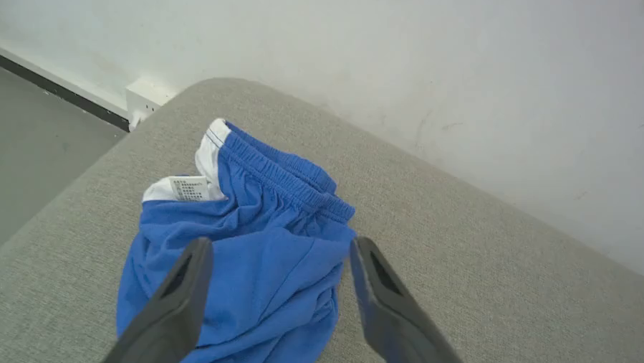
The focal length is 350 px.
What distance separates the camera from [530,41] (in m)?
0.446

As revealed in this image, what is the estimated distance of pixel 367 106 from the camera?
576mm

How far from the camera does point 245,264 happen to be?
20.9 centimetres

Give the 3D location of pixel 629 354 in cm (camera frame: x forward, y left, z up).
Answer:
(35.4, -30.5, -17.2)

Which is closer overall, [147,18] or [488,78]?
[488,78]

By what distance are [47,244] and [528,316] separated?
1.382 feet

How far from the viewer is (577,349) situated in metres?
0.332

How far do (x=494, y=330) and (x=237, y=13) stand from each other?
0.529m

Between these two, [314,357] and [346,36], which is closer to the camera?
[314,357]

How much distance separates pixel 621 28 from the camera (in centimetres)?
40.8

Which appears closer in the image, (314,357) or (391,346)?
(391,346)

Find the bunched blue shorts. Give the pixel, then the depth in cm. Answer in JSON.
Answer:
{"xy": [262, 285], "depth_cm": 21.0}

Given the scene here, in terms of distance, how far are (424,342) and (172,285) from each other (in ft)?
0.190

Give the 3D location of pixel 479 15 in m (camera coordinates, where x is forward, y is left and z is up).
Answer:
(0.445, -0.188, 0.199)

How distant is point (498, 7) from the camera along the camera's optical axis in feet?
1.422

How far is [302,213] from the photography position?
25.7 cm

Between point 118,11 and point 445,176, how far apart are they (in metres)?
0.615

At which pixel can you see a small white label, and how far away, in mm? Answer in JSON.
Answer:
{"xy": [188, 189], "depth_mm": 253}

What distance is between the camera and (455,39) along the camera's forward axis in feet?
1.547
